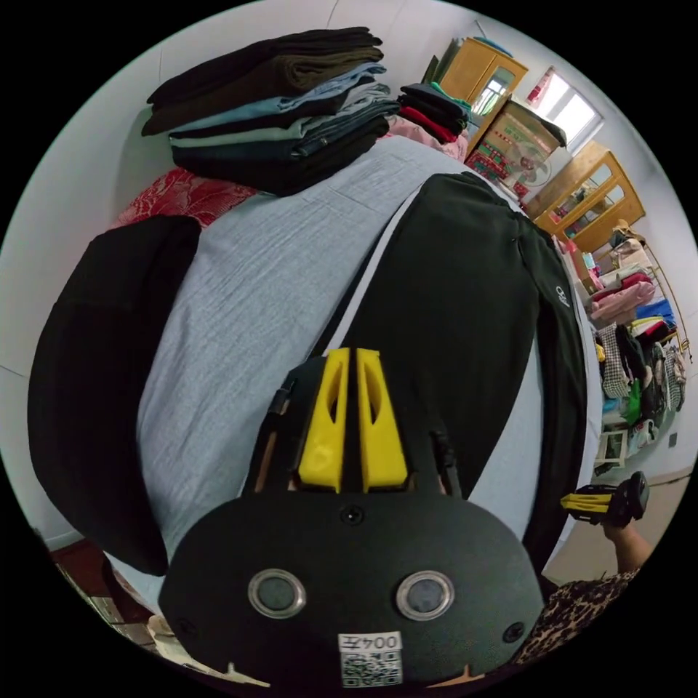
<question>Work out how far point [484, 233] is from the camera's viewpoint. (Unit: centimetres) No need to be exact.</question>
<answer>33 cm</answer>
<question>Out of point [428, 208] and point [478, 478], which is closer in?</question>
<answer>Point [478, 478]</answer>
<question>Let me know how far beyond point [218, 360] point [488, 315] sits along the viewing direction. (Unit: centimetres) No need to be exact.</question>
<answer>9 cm</answer>
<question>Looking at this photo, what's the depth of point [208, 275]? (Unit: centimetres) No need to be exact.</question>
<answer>20 cm</answer>
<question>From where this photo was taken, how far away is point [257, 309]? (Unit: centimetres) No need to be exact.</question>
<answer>21 cm</answer>
